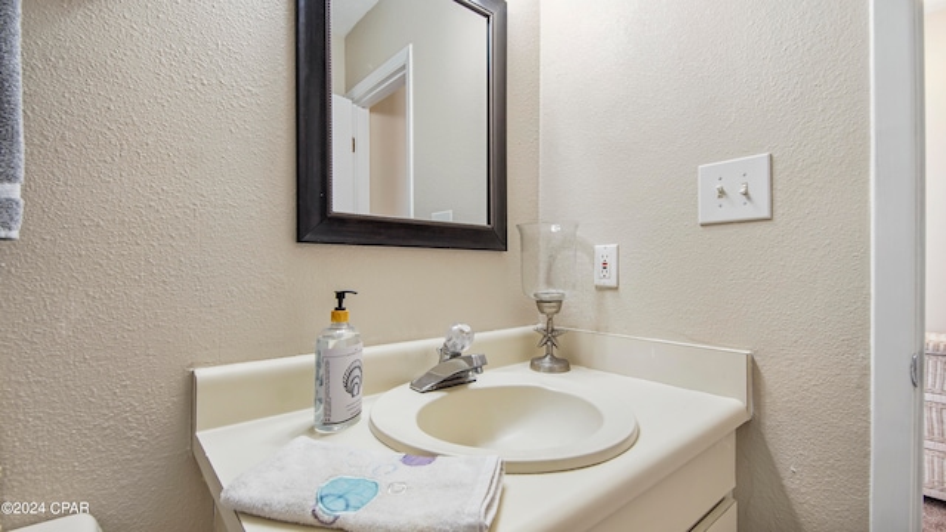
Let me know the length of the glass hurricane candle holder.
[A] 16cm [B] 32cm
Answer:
[B] 32cm
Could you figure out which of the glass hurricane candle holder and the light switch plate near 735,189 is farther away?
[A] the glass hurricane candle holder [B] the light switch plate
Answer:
[A] the glass hurricane candle holder
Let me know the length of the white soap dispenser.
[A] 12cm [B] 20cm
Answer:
[B] 20cm
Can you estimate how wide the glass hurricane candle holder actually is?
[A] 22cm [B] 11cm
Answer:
[B] 11cm
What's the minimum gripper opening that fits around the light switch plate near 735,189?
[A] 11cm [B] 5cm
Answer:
[A] 11cm
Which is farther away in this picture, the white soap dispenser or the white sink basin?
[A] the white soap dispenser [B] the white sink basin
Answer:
[B] the white sink basin
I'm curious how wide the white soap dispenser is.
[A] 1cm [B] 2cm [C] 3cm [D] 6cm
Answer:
[D] 6cm
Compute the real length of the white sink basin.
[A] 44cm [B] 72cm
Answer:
[A] 44cm
